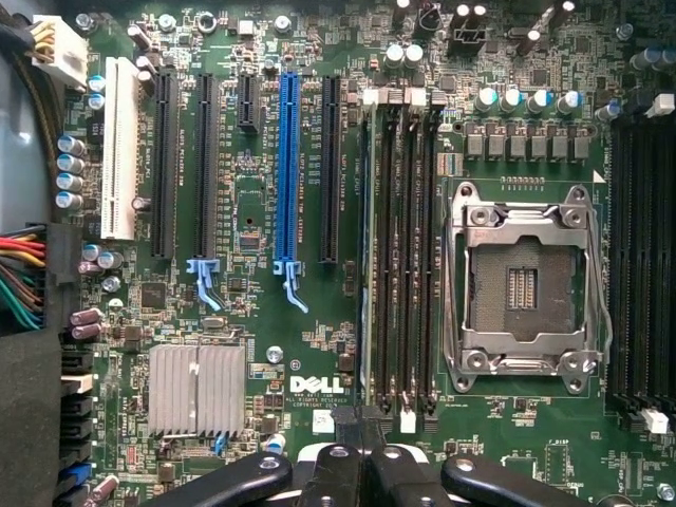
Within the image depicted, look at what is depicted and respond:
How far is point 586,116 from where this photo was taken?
0.206 metres

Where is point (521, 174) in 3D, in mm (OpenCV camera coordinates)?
(92, -42, 206)

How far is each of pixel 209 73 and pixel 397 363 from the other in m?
0.172

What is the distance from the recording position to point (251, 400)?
206mm

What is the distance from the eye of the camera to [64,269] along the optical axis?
0.193 meters

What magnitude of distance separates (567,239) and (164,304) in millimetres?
200

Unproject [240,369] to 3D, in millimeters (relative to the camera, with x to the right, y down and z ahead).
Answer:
(-47, 54, 201)

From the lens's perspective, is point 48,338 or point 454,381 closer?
point 48,338

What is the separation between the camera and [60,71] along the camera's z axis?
192 millimetres

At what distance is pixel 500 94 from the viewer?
0.206 metres

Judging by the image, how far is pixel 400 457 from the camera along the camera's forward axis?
9.6 centimetres

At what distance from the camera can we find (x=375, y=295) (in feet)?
0.668

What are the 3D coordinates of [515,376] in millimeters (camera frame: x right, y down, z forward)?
(89, 59, 205)

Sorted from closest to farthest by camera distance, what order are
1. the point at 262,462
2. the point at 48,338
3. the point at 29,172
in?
the point at 262,462 < the point at 48,338 < the point at 29,172

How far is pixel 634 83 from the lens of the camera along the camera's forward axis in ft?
0.677

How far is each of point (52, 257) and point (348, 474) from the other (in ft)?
0.558

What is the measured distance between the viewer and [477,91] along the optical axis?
207mm

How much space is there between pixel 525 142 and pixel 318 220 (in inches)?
4.30

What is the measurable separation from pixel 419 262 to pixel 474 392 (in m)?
0.070

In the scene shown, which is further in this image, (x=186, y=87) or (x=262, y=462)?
(x=186, y=87)

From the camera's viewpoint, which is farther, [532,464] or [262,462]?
[532,464]

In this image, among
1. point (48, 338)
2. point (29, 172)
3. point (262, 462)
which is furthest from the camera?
point (29, 172)

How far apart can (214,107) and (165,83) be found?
0.083 ft
